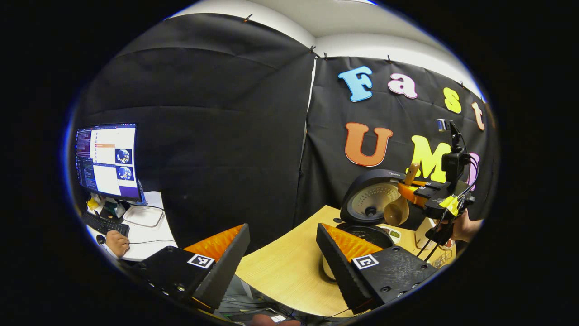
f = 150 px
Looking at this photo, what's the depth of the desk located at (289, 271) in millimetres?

Maybe 347 mm.

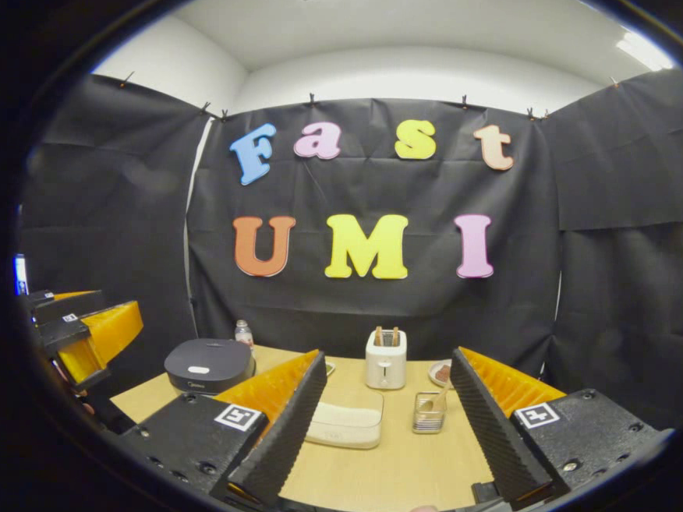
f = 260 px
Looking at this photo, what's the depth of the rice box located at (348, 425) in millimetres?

Maybe 450 mm.

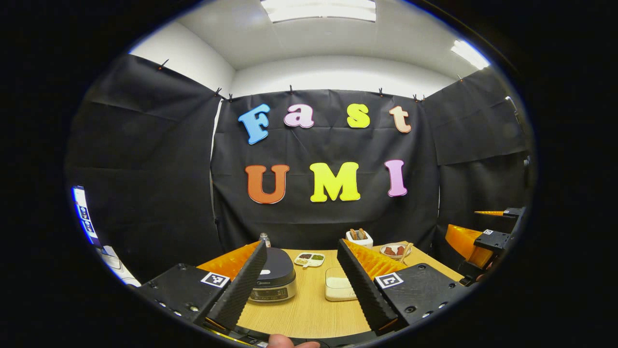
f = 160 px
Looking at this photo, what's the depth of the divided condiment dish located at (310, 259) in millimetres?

Maybe 731 mm.

